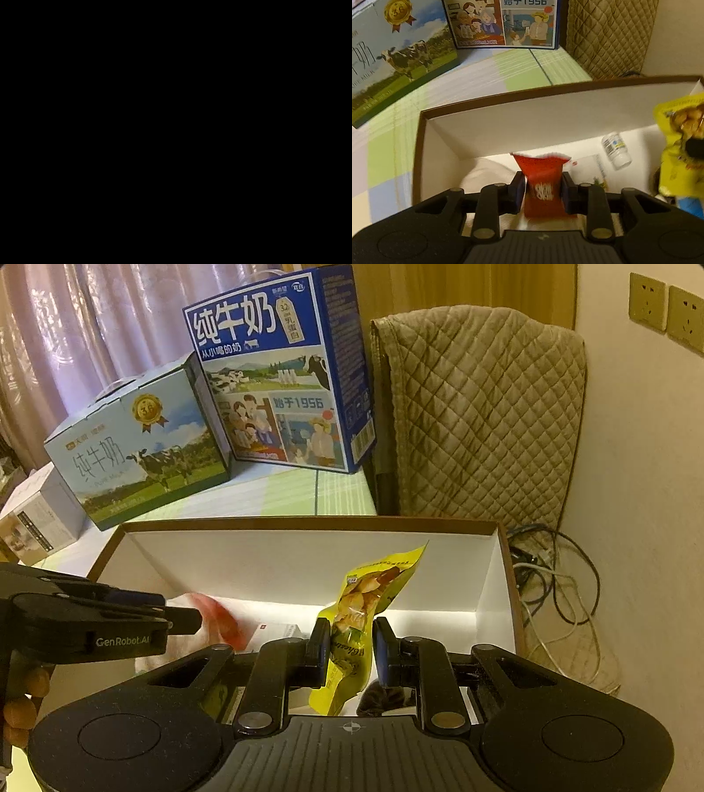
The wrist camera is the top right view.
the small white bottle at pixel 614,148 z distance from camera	251 mm.
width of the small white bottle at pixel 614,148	30 mm.
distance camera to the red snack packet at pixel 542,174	142 mm.
